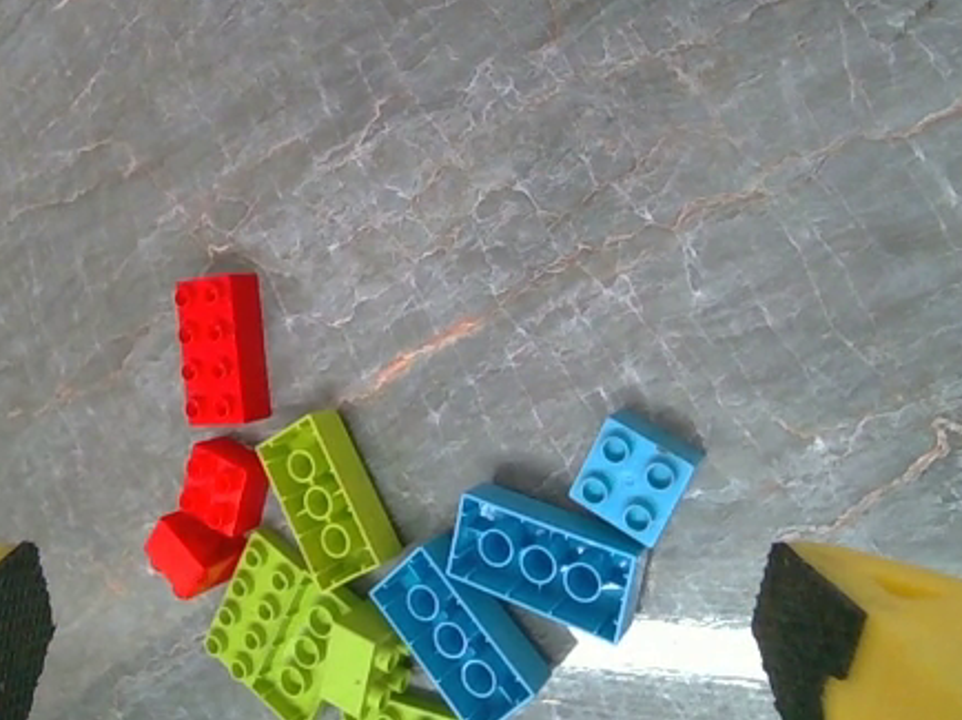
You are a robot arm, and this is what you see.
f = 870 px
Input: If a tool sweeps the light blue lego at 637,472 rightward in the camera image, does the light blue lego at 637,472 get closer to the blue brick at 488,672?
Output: No
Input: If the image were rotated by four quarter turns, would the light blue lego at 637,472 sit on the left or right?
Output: Right
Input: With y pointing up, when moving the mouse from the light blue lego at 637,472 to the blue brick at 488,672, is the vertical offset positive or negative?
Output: Negative
